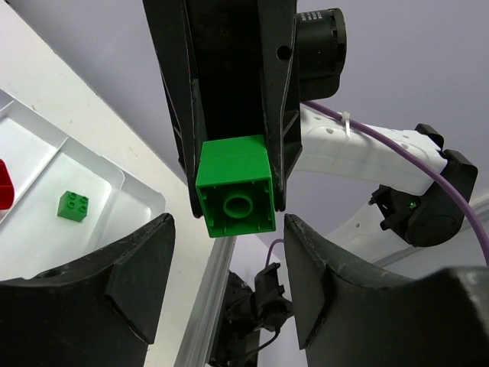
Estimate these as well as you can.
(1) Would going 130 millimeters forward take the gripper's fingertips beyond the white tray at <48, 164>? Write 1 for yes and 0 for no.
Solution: 0
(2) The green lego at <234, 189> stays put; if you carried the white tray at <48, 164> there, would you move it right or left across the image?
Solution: right
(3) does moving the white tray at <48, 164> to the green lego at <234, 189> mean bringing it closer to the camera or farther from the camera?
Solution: closer
